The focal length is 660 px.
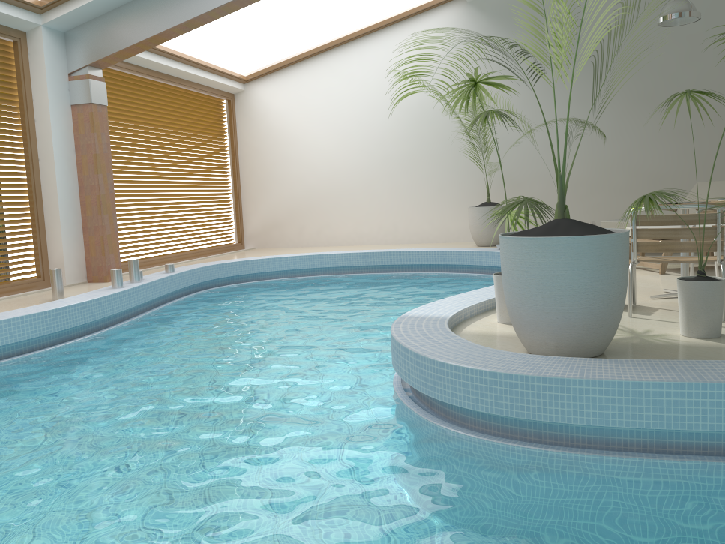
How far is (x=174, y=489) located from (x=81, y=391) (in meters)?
1.87

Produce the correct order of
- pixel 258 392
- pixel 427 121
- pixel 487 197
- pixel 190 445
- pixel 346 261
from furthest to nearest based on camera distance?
pixel 427 121
pixel 487 197
pixel 346 261
pixel 258 392
pixel 190 445

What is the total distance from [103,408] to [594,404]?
107 inches

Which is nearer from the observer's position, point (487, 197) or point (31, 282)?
point (31, 282)

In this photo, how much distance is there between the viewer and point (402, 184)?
478 inches

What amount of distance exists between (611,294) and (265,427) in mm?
1856

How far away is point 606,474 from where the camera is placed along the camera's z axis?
2.65 m

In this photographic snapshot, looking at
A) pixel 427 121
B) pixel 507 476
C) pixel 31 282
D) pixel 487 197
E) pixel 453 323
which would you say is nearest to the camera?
pixel 507 476

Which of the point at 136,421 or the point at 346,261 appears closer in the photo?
the point at 136,421

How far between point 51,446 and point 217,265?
604cm

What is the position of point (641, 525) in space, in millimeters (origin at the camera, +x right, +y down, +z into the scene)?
(934, 849, 2243)

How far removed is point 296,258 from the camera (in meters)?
9.93

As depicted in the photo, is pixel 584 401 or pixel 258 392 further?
pixel 258 392

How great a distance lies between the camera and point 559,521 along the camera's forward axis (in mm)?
2293

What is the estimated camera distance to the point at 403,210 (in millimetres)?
12183

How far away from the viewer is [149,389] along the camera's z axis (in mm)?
4210

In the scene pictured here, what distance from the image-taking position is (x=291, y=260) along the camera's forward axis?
991cm

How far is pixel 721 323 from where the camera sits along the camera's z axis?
148 inches

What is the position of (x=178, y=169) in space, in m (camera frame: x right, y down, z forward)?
(-3.13, -1.74, 11.30)

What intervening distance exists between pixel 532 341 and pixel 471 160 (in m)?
8.67

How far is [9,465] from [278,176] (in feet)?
33.1

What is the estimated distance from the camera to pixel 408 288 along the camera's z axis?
8228 millimetres

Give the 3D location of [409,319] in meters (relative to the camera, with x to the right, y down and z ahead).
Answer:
(0.31, 0.31, 4.34)
